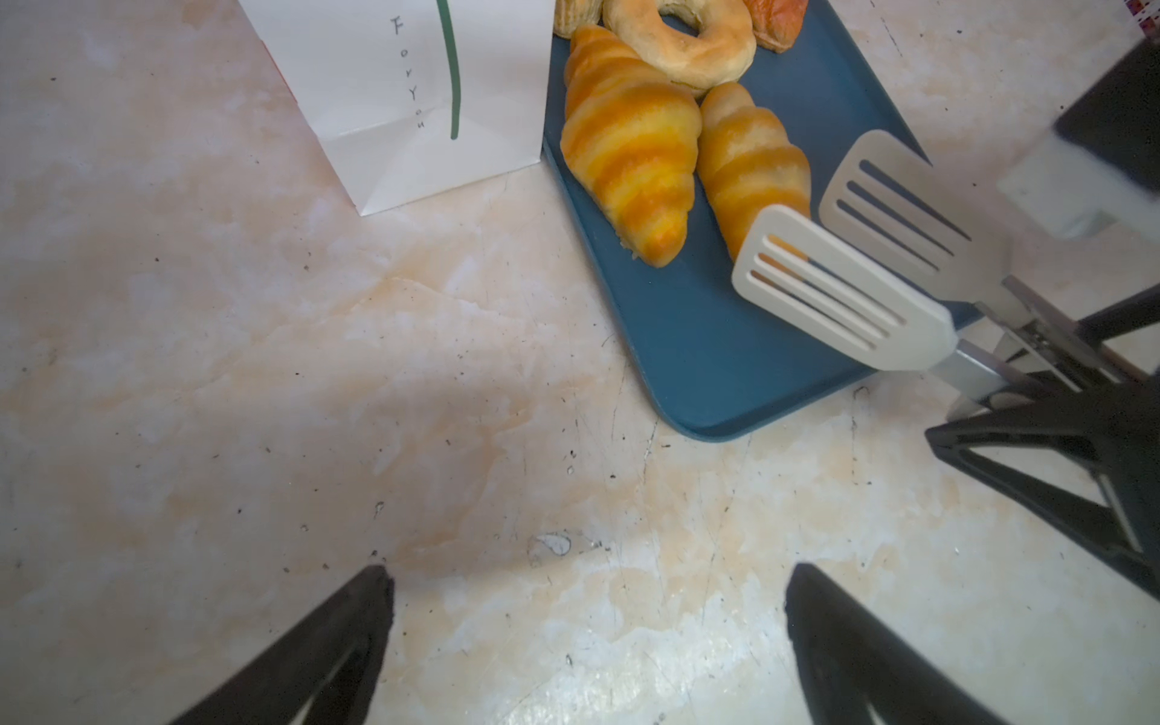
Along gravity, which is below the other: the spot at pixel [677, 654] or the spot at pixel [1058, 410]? The spot at pixel [677, 654] is lower.
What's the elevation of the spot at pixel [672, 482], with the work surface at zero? It's 0 mm up.
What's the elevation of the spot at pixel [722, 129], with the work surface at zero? Its height is 35 mm.
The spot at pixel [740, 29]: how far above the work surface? It's 34 mm up.
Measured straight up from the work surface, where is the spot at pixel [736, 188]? It's 31 mm up.
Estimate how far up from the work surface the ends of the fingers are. The drop is 111 mm.
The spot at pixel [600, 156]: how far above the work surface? It's 38 mm up.
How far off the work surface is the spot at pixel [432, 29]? It's 90 mm up.
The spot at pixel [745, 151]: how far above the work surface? Its height is 38 mm.
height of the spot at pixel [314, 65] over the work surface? It's 84 mm up.
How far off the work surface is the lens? It's 215 mm up.
